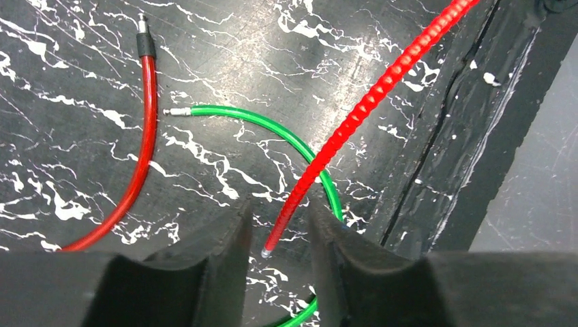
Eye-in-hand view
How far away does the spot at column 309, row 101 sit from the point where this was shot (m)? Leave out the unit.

0.368

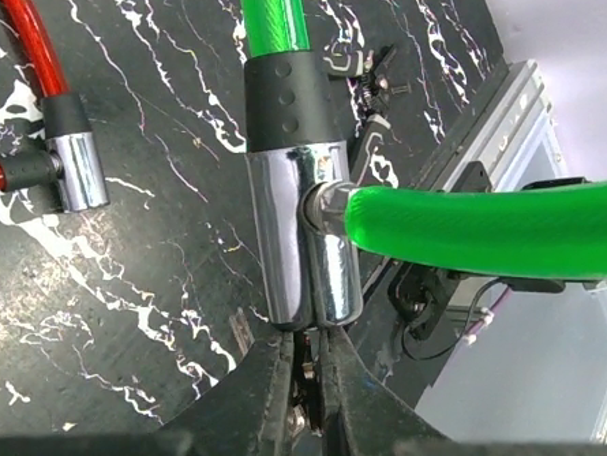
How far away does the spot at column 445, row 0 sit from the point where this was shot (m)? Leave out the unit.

0.603

